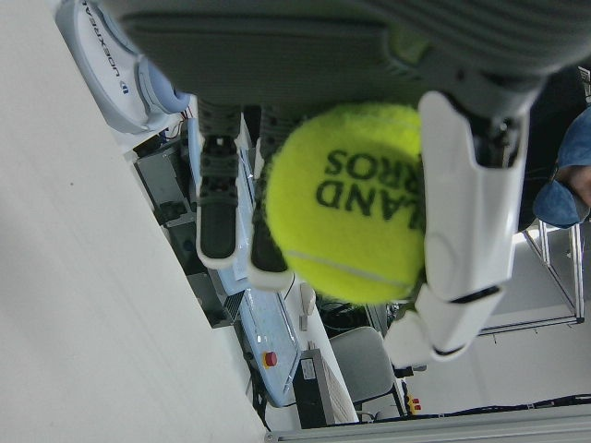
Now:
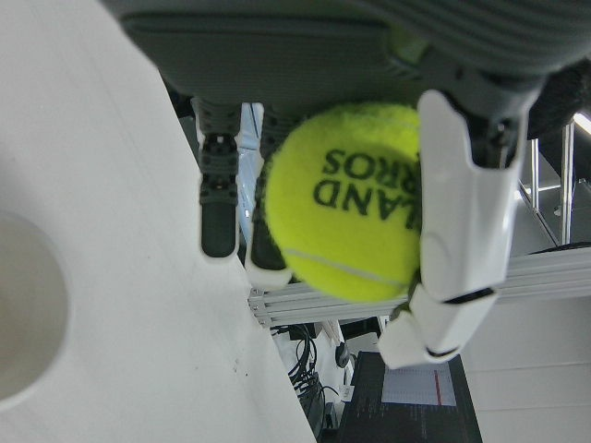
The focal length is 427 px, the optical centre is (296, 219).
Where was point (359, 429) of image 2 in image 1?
out of view
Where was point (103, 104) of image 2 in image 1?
[127, 319]
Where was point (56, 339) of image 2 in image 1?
out of view
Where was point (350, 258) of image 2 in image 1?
moved
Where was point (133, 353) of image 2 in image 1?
out of view
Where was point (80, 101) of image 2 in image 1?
[107, 329]
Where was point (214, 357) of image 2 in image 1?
out of view
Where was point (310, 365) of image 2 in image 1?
out of view
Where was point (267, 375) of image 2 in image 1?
out of view
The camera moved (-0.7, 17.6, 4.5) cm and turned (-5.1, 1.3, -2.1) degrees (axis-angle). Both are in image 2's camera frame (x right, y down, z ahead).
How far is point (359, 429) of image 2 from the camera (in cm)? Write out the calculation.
In image 1: out of view, so can't triangulate
Depth by eye ≈ 100.9 cm
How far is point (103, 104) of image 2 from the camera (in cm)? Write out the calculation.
In image 1: (127, 319)
Lens distortion: small
With the camera's turn undone = (127, 319) rotated by (5.1, -1.3, 2.1) degrees = (116, 274)
Shift in y = 274 − 104 = 170 px
Pixels from centre = 274 − 219 = 55 px
Depth = (focal length × move down − pixels from centre × move ahead) ÷ shift = (427 × 17.6 − 55 × 4.5) ÷ 170 = (7515.2 − 247.5) ÷ 170 = 7267.7 ÷ 170 = 42.8 cm
